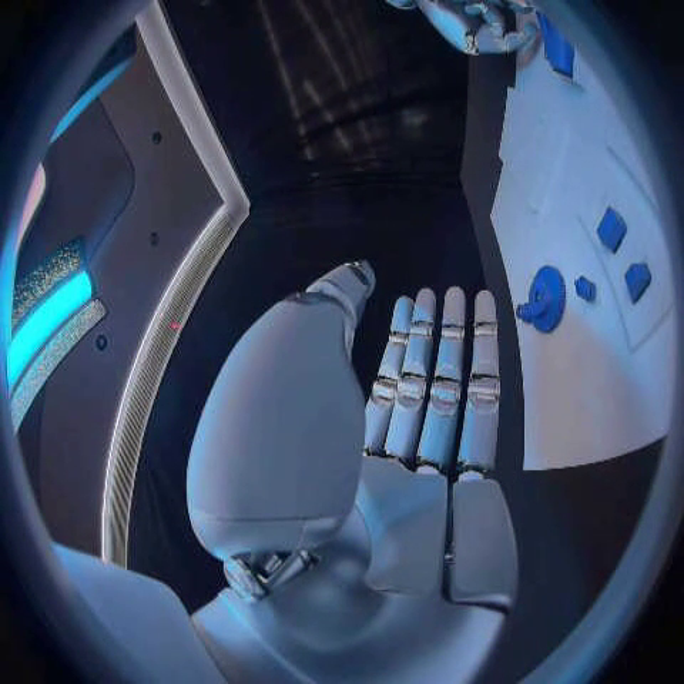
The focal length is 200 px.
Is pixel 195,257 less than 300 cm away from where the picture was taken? yes
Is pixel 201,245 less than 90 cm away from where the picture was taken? no
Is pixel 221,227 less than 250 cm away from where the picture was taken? yes
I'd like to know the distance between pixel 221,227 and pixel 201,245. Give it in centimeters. 23.9
